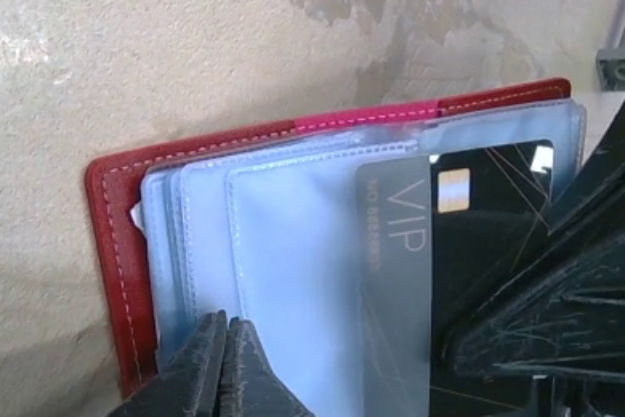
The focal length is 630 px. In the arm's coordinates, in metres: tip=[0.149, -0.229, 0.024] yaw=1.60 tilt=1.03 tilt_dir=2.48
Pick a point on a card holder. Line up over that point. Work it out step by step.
Card holder: at (119, 271)
Spot straight below the gripper: (182, 319)
Gap right in the picture ~ -0.021 m
Gap up in the picture ~ 0.016 m
Picture right, in the arm's axes = (cos(yaw), sin(yaw)) = (cos(1.60), sin(1.60)) = (-0.029, 1.000)
Picture up, in the arm's axes = (-sin(yaw), cos(yaw)) = (-1.000, -0.029)
Move = gap right * picture right + gap up * picture up = -0.021 * (-0.029, 1.000) + 0.016 * (-1.000, -0.029) = (-0.015, -0.021) m
Target = tip + move = (0.149, -0.229) + (-0.015, -0.021) = (0.134, -0.250) m
Length of the move = sqrt((-0.015)**2 + (-0.021)**2) = 0.026 m
Lined up before the move (within 0.02 m)? 0.026 >= 0.02, so no
